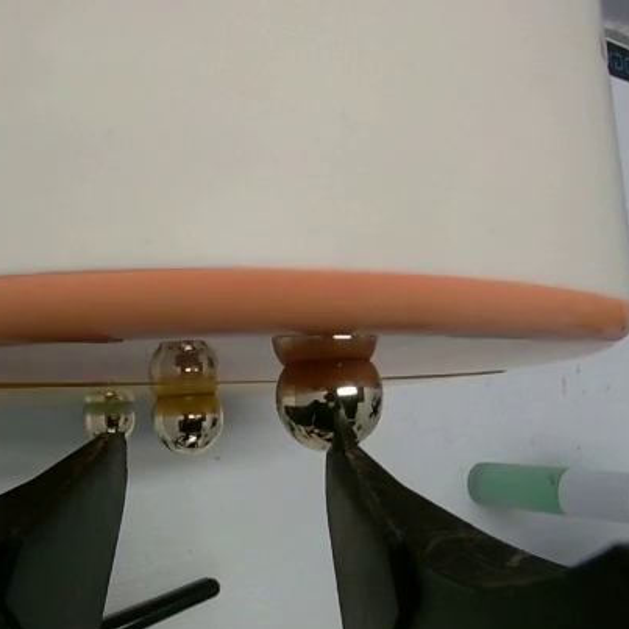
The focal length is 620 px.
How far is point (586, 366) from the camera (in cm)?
52.9
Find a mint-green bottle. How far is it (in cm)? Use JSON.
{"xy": [564, 492], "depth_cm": 38.5}
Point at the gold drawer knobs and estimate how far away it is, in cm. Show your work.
Pixel: (328, 398)
Opposite edges: (275, 394), (382, 391)
Apparent size = √((382 − 275)² + (394 − 391)²) = 107 px
Physical size ≈ 2.3 cm
Distance from the camera = focal length × physical size / apparent size = 620 × 2.3 / 107 = 13.3 cm
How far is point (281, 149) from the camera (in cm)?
8.2
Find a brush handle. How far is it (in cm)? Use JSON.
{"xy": [156, 611], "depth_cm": 32.0}
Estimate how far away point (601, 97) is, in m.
0.120
